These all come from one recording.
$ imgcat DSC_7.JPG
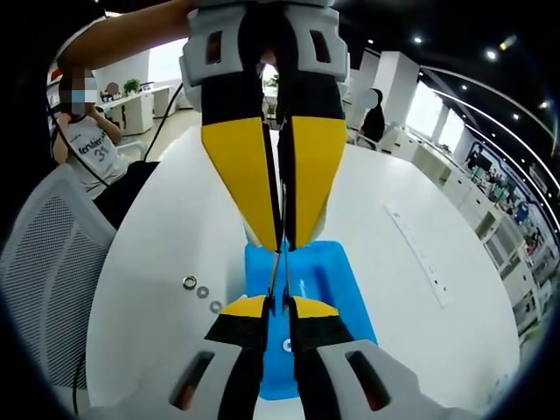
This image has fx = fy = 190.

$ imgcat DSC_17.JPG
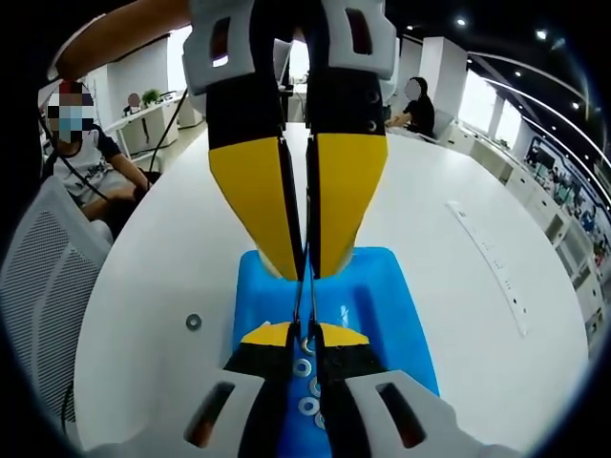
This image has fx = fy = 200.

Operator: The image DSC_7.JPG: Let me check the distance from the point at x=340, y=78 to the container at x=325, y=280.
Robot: Around 23.4 centimetres.
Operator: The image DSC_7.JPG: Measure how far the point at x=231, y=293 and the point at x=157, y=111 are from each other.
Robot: Around 435.9 centimetres.
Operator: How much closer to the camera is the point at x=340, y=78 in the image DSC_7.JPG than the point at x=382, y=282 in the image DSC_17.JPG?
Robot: 10.1 centimetres.
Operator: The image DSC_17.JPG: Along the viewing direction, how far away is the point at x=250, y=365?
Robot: Around 6.4 centimetres.
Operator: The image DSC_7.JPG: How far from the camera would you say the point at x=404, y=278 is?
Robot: Around 26.5 centimetres.
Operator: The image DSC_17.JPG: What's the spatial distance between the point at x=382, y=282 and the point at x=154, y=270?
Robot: Around 23.7 centimetres.
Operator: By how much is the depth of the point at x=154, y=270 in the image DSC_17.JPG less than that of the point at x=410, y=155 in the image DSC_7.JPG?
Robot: 222.5 centimetres.
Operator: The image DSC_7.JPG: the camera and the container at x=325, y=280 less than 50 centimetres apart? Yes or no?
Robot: Yes.
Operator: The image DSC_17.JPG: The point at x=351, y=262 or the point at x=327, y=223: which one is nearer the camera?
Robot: The point at x=327, y=223.
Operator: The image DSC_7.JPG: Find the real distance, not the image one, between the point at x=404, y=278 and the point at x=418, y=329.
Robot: Around 10.1 centimetres.
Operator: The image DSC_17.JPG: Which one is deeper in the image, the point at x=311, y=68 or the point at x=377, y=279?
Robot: The point at x=377, y=279.
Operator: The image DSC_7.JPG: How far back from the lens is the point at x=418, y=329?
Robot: Around 18.9 centimetres.
